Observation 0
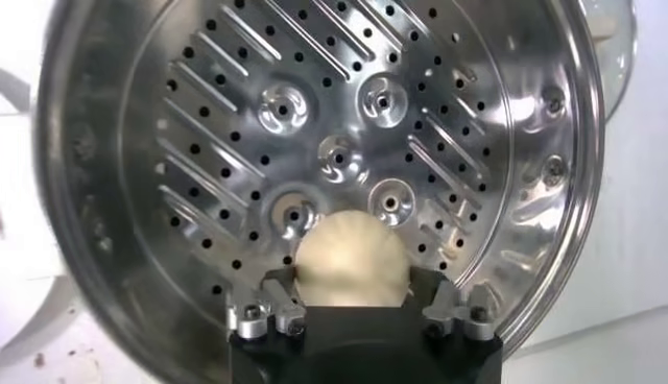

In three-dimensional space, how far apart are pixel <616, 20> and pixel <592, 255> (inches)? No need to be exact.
~13 inches.
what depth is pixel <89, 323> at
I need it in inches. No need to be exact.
~14 inches.
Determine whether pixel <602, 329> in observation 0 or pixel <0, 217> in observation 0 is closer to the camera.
Pixel <0, 217> in observation 0.
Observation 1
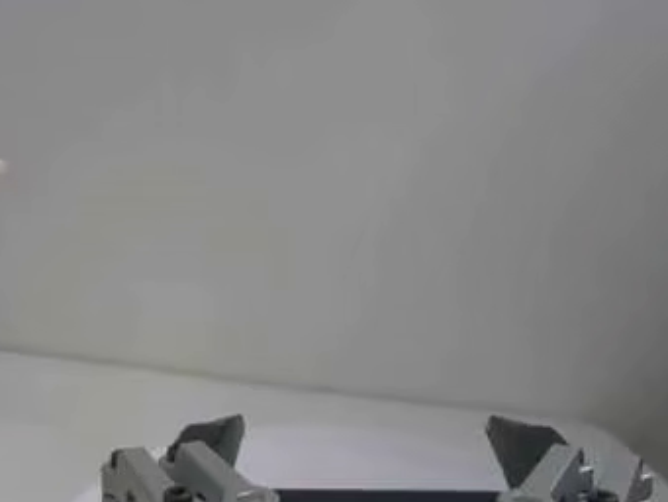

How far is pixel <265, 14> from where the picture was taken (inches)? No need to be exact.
~23 inches.
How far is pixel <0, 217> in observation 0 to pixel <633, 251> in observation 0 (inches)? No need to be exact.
~31 inches.
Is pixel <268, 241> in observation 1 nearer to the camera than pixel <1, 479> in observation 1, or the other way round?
Pixel <1, 479> in observation 1.
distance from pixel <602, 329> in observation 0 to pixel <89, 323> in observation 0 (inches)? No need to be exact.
~26 inches.
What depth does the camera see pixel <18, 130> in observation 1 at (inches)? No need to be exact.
~24 inches.
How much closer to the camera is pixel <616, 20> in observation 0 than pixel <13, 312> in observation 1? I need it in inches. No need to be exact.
6 inches.
